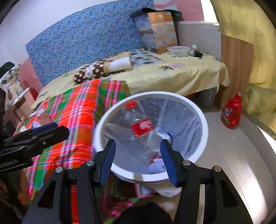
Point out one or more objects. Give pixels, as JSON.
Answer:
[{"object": "red jug", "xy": [232, 112]}]

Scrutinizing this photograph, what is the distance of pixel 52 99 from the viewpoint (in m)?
0.426

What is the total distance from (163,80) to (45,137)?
597 millimetres

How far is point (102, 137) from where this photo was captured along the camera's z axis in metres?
0.225

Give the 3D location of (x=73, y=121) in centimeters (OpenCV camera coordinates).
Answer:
(-18.2, 2.5, 27.1)

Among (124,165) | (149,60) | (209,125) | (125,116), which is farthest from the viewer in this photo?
(149,60)

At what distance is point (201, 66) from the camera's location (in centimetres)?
61.0

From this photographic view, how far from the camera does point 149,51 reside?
1157 millimetres

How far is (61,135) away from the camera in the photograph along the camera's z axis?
0.109 m

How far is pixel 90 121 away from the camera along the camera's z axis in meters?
0.281

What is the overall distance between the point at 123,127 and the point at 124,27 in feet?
4.567

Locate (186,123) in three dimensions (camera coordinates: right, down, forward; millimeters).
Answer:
(126, 28, 267)

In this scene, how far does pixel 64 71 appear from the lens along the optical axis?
47.48 inches

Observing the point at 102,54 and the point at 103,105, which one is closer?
the point at 103,105

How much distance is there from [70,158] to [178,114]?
289 millimetres

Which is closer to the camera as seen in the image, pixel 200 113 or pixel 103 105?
pixel 200 113

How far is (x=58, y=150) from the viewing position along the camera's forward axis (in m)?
0.202

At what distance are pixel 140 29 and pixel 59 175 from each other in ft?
4.786
